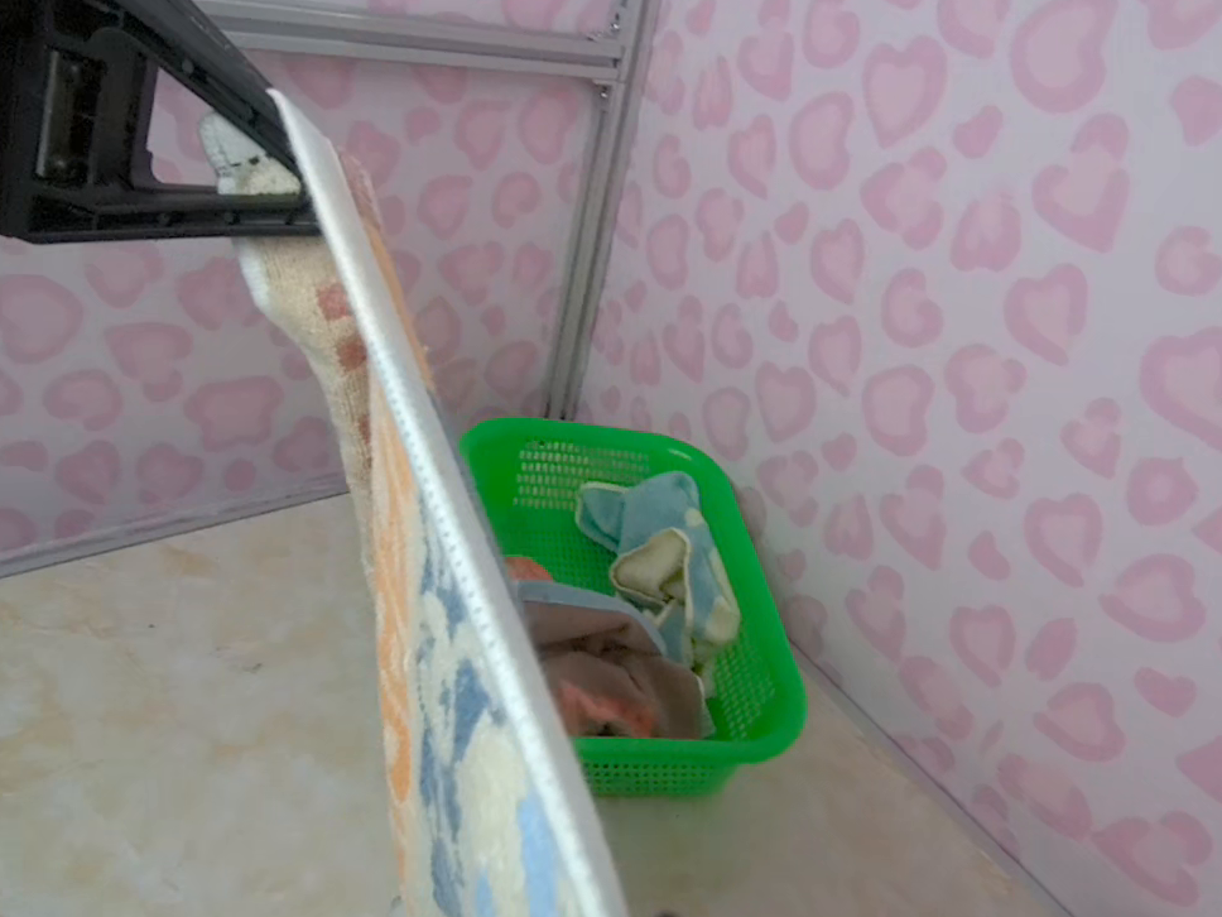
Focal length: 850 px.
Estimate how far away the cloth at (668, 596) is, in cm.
75.5
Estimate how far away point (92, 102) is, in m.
0.202
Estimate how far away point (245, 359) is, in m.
0.796
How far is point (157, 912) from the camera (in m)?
0.511
